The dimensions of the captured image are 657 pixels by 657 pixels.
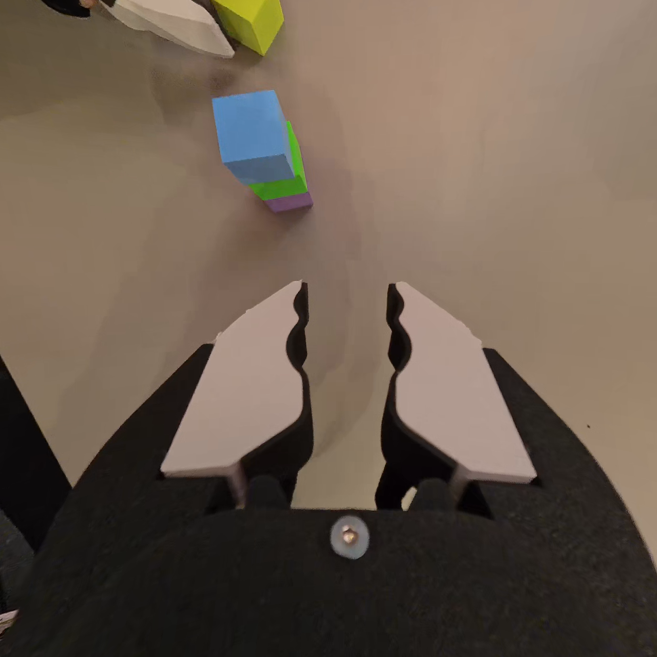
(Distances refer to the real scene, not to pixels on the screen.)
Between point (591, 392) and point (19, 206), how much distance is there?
14.80 inches

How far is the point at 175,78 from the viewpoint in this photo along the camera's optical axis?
19.9cm

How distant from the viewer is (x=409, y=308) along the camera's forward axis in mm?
106

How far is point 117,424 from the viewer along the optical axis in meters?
0.221

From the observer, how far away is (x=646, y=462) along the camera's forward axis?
19.5 centimetres

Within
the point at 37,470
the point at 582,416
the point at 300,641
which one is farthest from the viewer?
the point at 37,470

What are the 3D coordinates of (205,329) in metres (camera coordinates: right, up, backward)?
(-0.076, 0.001, -0.211)

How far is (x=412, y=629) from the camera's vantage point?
0.139ft

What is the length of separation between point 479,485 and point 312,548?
0.032 meters

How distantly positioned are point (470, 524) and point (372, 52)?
241 millimetres

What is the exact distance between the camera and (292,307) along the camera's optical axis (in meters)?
0.108

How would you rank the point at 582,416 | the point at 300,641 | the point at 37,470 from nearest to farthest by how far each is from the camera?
the point at 300,641
the point at 582,416
the point at 37,470

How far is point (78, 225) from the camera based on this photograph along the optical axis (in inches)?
8.32

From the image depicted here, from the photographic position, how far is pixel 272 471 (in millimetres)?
72

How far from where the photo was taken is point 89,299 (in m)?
0.215

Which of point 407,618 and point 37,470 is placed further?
point 37,470

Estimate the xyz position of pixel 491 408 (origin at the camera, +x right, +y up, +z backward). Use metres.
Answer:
(0.038, -0.018, -0.073)

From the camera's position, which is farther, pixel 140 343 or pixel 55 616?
pixel 140 343

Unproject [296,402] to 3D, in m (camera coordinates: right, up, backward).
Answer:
(-0.007, -0.017, -0.077)

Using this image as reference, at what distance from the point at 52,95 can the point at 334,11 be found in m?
0.181

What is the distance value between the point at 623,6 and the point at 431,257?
0.611 ft

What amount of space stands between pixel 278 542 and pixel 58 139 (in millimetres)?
269

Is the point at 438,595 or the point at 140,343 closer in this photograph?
the point at 438,595
